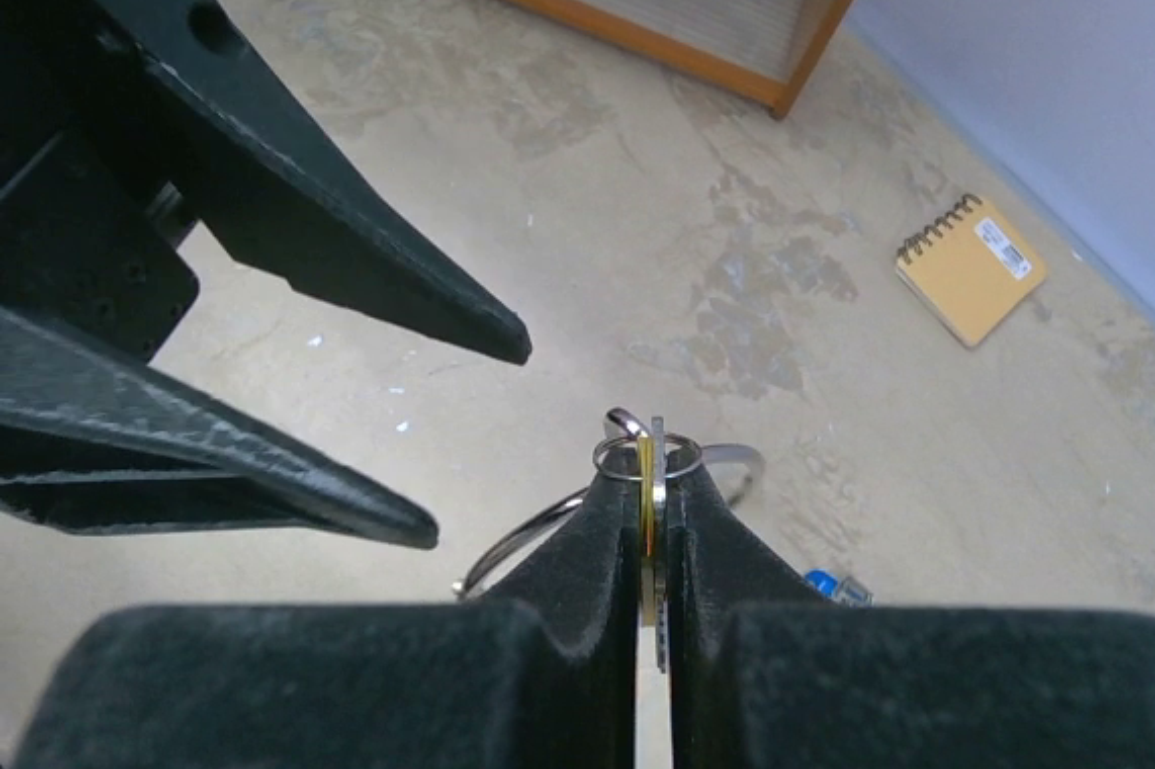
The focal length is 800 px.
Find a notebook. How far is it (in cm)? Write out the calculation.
Location: (973, 268)
Endpoints: (931, 223), (1010, 310)
Size in the image = √((1010 - 931)² + (310 - 223)²) = 118 px
Actual size ≈ 8.4 cm
Distance from the camera = focal length · actual size / size in the image = 800 · 8.4 / 118 = 56.9 cm
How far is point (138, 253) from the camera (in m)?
0.163
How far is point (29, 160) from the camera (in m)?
0.136
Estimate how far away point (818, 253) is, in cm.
55.6
